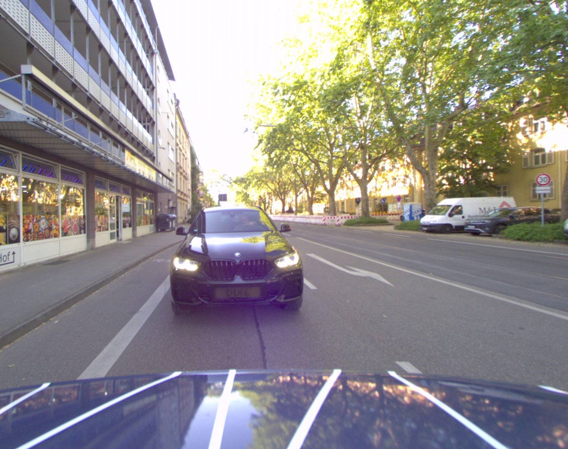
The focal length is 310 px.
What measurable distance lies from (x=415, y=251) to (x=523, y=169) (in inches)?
1039

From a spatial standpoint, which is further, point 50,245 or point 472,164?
point 472,164

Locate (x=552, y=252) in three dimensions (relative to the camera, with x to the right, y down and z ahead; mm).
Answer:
(10005, 1034, 13897)

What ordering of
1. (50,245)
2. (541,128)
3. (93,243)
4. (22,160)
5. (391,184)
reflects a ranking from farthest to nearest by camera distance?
(391,184), (541,128), (93,243), (50,245), (22,160)

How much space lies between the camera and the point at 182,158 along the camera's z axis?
41.1 metres

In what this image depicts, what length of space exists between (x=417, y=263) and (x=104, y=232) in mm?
12141

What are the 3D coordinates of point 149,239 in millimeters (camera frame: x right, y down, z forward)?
(-8126, 892, 17334)

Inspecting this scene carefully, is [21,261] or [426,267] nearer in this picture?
[21,261]

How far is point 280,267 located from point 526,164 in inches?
1408

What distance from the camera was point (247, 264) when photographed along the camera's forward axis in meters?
4.20

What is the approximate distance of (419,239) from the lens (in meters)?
18.6

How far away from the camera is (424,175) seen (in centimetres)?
2606

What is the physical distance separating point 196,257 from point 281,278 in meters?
1.26

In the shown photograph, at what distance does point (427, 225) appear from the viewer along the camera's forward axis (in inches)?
904

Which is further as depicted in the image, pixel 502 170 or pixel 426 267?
pixel 502 170

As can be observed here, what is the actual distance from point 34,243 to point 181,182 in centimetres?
3379

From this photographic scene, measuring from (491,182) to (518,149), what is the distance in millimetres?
3542

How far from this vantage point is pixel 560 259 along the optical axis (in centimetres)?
1111

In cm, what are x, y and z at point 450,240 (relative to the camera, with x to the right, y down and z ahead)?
(864, 82, 1855)

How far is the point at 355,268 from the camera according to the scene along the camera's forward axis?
9.42m

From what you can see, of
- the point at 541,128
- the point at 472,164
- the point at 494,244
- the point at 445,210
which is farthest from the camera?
the point at 472,164

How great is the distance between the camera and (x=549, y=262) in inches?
424

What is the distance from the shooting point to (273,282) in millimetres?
4103
